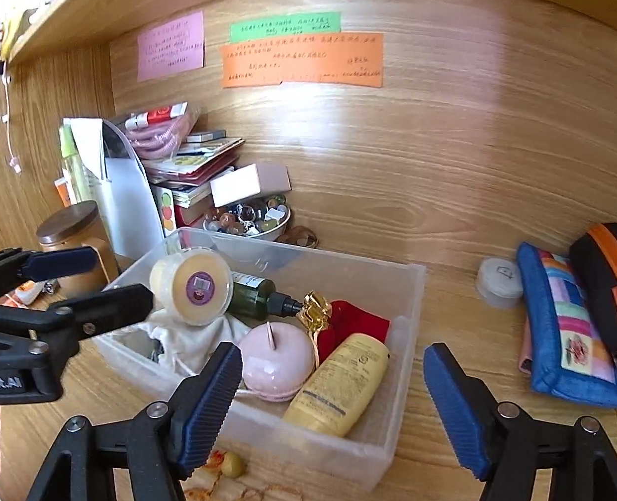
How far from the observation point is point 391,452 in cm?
11.7

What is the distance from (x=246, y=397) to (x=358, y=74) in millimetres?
337

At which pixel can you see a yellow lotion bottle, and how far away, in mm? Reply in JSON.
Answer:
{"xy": [341, 383], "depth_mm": 199}

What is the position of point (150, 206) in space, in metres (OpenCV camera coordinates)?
(-0.193, -0.056, 0.339)

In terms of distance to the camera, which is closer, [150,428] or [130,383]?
[150,428]

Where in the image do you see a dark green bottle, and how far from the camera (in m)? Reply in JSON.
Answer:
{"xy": [256, 294], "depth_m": 0.277}

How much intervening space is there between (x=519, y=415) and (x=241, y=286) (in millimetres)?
252

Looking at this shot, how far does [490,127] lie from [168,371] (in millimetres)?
360

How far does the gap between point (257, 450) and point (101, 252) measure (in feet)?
0.809

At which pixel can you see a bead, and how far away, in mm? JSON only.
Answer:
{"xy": [232, 464], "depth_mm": 164}

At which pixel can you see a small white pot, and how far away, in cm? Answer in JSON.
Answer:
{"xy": [500, 279], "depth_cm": 29.8}

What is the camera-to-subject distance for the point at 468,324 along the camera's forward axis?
283 millimetres

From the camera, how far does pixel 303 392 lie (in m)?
0.201

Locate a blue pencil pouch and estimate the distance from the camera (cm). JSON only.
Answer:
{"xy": [570, 334], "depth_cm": 17.7}

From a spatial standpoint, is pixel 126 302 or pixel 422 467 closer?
pixel 126 302

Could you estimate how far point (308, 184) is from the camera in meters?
0.390

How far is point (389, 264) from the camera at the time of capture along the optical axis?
249 mm

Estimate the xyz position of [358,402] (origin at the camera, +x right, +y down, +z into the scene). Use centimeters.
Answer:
(3.3, 10.4, 19.0)

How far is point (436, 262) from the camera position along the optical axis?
0.370m

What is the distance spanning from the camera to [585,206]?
0.808 feet

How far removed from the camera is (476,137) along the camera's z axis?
0.279 m

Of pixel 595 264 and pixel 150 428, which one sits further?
pixel 595 264

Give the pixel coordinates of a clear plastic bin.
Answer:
(405, 339)
